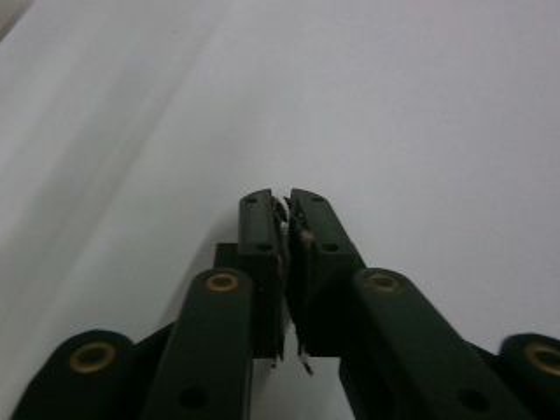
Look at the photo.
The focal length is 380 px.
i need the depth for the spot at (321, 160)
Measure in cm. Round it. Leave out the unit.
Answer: 12
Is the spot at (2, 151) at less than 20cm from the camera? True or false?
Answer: true
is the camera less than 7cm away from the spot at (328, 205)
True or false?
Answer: false
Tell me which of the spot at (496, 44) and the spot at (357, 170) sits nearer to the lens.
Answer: spot at (357, 170)
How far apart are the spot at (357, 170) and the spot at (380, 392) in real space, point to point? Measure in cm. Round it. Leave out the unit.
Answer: 7
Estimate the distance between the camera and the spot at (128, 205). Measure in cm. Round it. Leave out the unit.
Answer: 11
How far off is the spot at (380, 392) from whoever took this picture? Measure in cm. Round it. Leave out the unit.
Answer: 6
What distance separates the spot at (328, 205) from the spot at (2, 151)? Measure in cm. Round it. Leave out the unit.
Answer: 10
